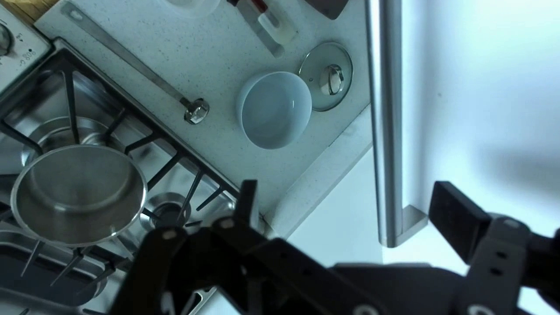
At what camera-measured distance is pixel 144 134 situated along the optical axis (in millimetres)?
608

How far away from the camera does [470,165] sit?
0.172 m

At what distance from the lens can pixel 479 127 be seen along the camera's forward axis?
0.524 feet

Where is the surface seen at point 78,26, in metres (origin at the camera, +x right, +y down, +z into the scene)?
(-0.326, -0.211, 0.513)

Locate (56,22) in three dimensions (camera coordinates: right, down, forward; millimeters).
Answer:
(-350, -211, 497)

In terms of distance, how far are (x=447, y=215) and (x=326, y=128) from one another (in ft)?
2.461

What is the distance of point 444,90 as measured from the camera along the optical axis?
0.540ft

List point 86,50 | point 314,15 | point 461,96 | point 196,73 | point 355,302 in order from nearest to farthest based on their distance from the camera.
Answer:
point 355,302, point 461,96, point 86,50, point 196,73, point 314,15

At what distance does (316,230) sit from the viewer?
79.9 centimetres

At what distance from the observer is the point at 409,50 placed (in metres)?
0.167

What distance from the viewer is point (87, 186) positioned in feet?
1.849

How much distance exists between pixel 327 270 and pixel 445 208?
8.7cm

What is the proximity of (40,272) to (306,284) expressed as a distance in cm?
72.9

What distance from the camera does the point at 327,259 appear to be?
737 mm

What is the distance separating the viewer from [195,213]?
750mm

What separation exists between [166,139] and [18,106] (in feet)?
0.740

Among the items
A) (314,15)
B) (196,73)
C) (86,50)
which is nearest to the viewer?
(86,50)

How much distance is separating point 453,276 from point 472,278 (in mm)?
13

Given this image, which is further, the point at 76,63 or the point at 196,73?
the point at 196,73

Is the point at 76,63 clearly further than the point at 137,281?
Yes

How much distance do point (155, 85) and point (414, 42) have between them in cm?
54.6

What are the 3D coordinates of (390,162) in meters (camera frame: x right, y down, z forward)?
(0.060, 0.002, 0.178)

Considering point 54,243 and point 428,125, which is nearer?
point 428,125
